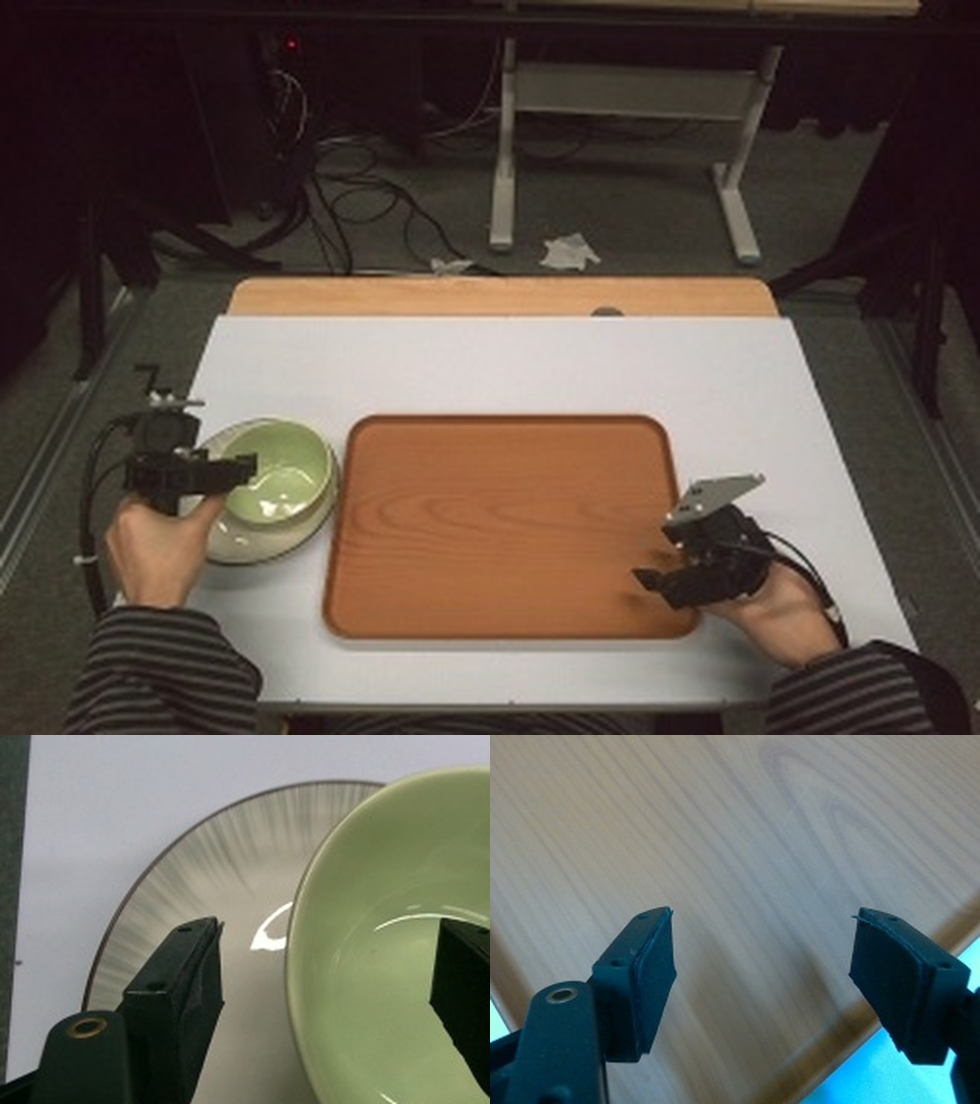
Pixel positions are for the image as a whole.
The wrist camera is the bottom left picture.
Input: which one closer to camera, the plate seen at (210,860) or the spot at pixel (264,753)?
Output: plate seen at (210,860)
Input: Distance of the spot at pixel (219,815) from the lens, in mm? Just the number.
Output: 158
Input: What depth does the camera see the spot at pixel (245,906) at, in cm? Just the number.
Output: 16.7
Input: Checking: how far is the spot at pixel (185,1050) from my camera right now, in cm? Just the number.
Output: 7.6
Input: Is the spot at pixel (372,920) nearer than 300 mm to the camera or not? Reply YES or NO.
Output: YES
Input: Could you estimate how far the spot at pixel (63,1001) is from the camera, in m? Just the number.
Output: 0.167
